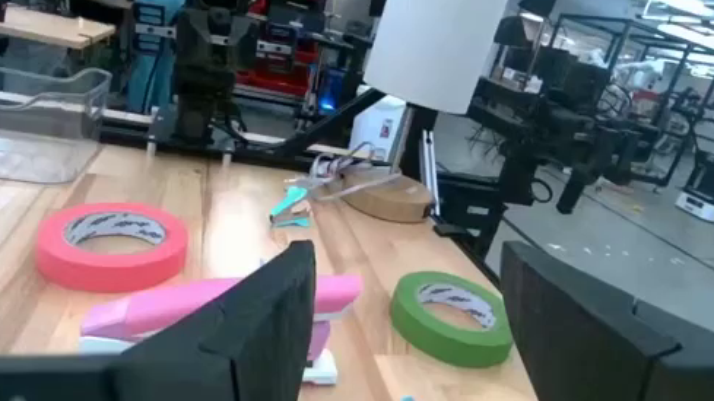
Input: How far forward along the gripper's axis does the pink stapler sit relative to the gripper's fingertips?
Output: About 6 in
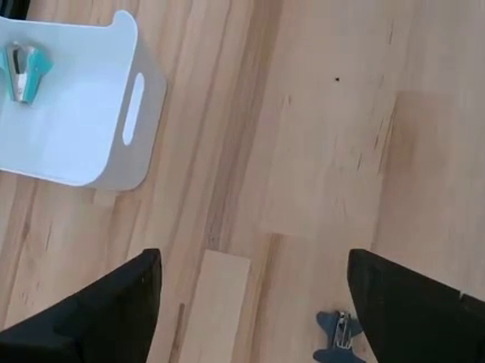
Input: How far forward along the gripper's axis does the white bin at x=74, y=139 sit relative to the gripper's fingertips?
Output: About 10 in
